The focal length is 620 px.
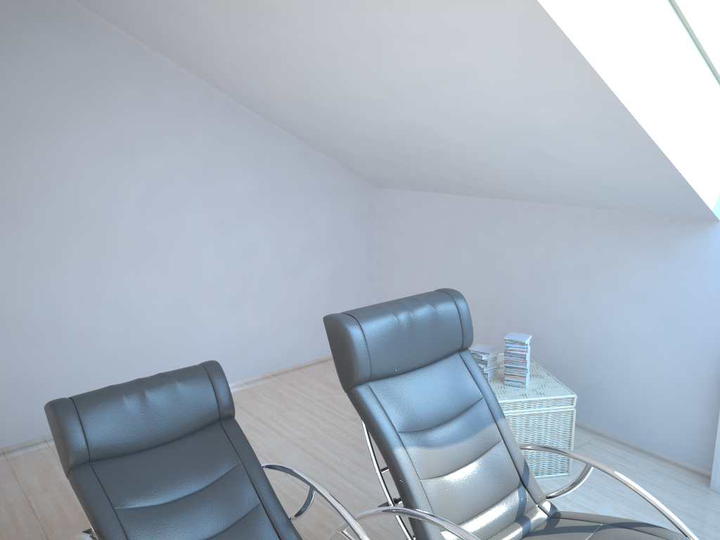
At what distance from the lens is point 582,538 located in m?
2.41

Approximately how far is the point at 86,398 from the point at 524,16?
2.25 metres

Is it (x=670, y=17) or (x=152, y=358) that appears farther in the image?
(x=152, y=358)

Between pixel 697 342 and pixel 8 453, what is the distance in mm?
4283

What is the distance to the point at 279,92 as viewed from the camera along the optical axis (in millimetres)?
4049

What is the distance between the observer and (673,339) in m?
3.70

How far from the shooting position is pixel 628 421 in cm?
399

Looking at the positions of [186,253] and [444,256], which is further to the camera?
[444,256]

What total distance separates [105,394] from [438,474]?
141 cm

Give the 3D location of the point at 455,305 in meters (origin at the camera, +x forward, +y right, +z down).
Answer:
(2.91, 0.45, 0.17)

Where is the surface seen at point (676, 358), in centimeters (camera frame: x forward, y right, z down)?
(370, 188, 53)

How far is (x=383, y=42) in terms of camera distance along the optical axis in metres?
2.84

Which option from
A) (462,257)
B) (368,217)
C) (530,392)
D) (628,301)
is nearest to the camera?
(530,392)

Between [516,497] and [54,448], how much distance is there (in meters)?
3.00

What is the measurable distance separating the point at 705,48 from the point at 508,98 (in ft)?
3.11

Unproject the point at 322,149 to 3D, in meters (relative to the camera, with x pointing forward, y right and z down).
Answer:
(5.02, -0.30, -0.97)

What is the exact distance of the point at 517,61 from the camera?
2567mm

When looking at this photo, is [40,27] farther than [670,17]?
Yes

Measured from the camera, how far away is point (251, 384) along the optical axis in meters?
5.05

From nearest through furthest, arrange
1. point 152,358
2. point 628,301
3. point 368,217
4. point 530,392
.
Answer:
point 530,392 → point 628,301 → point 152,358 → point 368,217

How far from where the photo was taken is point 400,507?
7.76 feet

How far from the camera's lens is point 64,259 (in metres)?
4.03

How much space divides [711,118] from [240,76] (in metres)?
2.73
